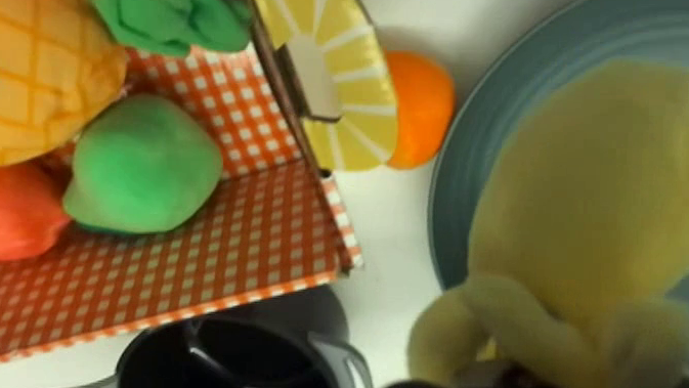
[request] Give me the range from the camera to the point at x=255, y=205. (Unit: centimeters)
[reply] Approximately 38.4 cm.
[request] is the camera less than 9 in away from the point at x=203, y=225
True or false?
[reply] False.
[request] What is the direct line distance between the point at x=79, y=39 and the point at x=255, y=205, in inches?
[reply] Approximately 4.3 in.
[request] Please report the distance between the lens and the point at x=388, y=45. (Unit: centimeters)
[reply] Approximately 37.6 cm.
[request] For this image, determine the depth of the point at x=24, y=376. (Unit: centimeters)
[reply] Approximately 48.7 cm.
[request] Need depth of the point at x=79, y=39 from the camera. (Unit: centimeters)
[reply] Approximately 32.7 cm.
